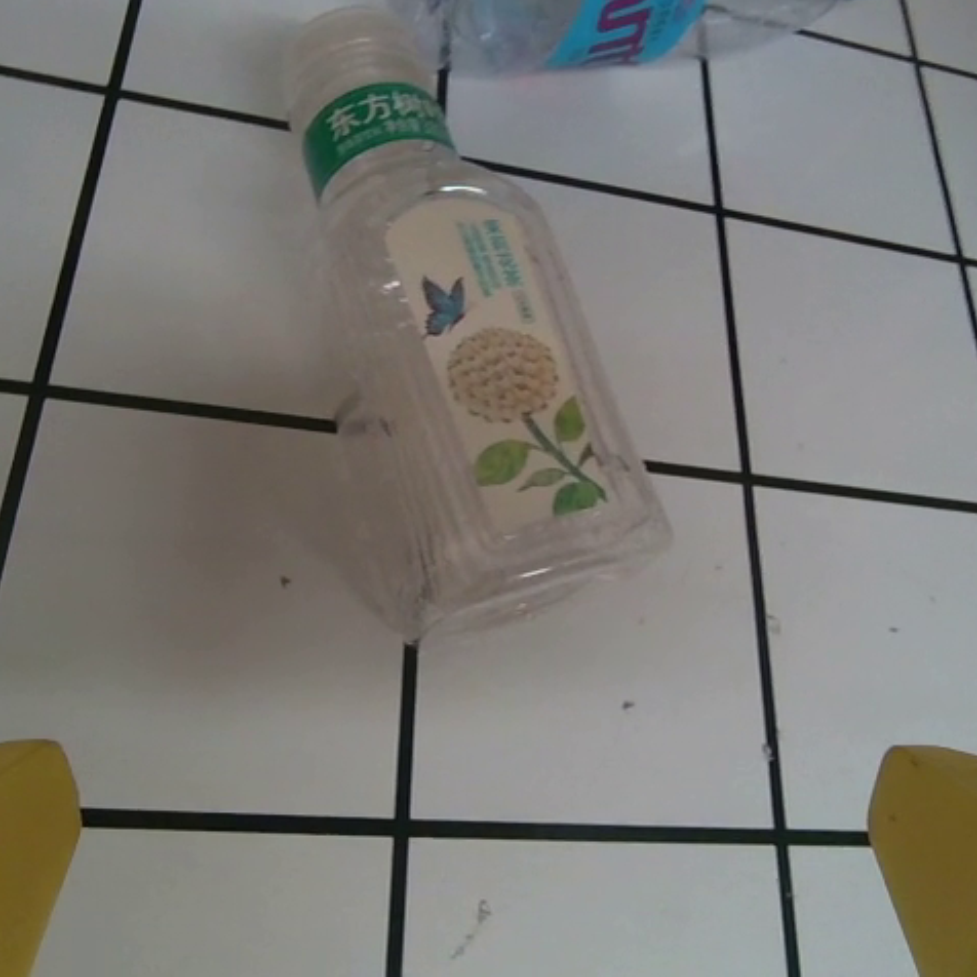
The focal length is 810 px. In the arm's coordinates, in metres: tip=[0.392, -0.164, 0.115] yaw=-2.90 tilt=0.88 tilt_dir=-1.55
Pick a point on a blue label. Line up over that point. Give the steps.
Blue label: pixel (622, 27)
Going straight down, the gripper lands at: (354, 802)
Offset right in the picture: about 0.064 m
Offset up in the picture: about 0.218 m
Picture right, in the arm's axes = (cos(yaw), sin(yaw)) = (cos(-2.90), sin(-2.90)) = (-0.971, -0.239)
Picture up, in the arm's axes = (-sin(yaw), cos(yaw)) = (0.239, -0.971)
Move = offset right * picture right + offset up * picture up = 0.064 * (-0.971, -0.239) + 0.218 * (0.239, -0.971) = (-0.010, -0.227) m
Target = tip + move = (0.392, -0.164) + (-0.010, -0.227) = (0.382, -0.391) m
Length of the move = sqrt((-0.010)^2 + (-0.227)^2) = 0.227 m
Already lined up (within 0.02 m)? 0.227 >= 0.02, so no
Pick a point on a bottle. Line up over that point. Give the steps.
Bottle: pixel (495, 479)
Going straight down, the gripper lands at: (354, 802)
Offset right in the picture: about 0.017 m
Offset up in the picture: about 0.059 m
Picture right, in the arm's axes = (cos(yaw), sin(yaw)) = (cos(-2.90), sin(-2.90)) = (-0.971, -0.239)
Picture up, in the arm's axes = (-sin(yaw), cos(yaw)) = (0.239, -0.971)
Move = offset right * picture right + offset up * picture up = 0.017 * (-0.971, -0.239) + 0.059 * (0.239, -0.971) = (-0.002, -0.061) m
Target = tip + move = (0.392, -0.164) + (-0.002, -0.061) = (0.390, -0.225) m
Length of the move = sqrt((-0.002)^2 + (-0.061)^2) = 0.061 m
Already lined up (within 0.02 m)? 0.061 >= 0.02, so no
